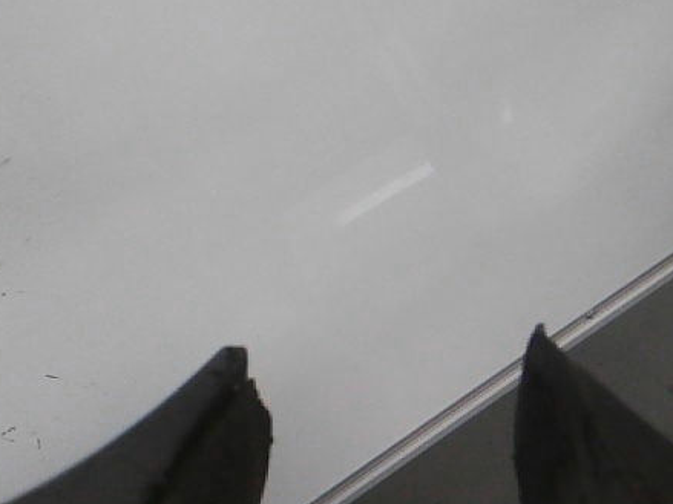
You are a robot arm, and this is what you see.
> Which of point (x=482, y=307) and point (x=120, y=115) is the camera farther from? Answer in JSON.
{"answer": "point (x=482, y=307)"}
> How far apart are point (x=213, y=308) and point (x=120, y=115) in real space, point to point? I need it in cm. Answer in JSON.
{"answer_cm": 9.5}
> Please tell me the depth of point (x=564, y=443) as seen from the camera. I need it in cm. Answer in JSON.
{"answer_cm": 9.2}
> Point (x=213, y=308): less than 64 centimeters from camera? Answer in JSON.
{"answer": true}
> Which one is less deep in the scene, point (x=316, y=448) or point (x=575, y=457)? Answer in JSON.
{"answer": "point (x=575, y=457)"}
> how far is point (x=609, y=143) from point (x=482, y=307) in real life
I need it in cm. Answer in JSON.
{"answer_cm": 10.6}
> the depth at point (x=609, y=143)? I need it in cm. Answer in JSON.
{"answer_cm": 36.9}
